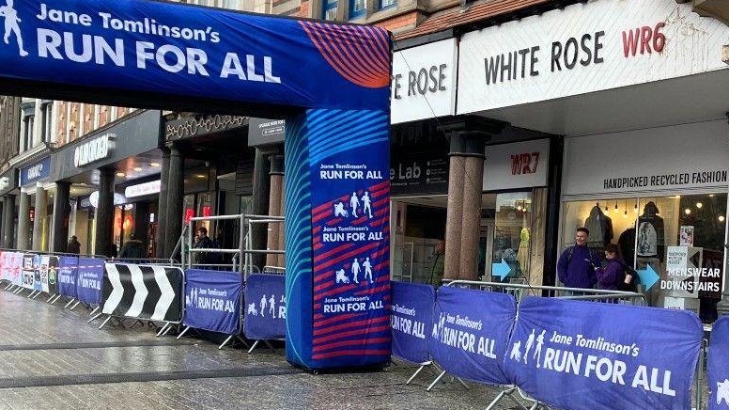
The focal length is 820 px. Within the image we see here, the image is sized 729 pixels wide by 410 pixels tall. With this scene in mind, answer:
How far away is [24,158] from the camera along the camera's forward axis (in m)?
43.9

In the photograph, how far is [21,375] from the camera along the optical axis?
28.9ft

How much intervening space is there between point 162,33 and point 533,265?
8404 mm

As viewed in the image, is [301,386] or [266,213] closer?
[301,386]

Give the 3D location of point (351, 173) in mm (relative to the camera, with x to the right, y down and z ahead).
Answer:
(-153, -379, 9856)

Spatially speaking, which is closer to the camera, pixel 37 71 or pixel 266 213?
pixel 37 71

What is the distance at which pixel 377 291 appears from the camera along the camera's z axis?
32.8ft

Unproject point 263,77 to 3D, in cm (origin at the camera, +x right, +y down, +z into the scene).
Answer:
(-115, -145, 934)

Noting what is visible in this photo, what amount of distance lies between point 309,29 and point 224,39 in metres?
1.09

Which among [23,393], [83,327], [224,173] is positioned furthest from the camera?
[224,173]

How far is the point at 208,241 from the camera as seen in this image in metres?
17.8

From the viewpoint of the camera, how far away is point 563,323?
23.2ft

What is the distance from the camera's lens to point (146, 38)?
8683 millimetres

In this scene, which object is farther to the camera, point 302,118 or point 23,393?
point 302,118

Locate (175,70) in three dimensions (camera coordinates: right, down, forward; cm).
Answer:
(-204, -146, 882)

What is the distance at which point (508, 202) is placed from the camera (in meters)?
15.6

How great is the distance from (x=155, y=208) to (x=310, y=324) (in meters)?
24.8

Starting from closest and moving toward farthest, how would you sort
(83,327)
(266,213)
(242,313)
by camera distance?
(242,313), (83,327), (266,213)

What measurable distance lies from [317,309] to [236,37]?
328 centimetres

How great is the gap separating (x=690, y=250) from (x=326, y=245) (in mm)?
5928

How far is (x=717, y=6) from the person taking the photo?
8986mm

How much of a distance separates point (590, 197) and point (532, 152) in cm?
153

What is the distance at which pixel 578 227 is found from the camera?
1427 centimetres
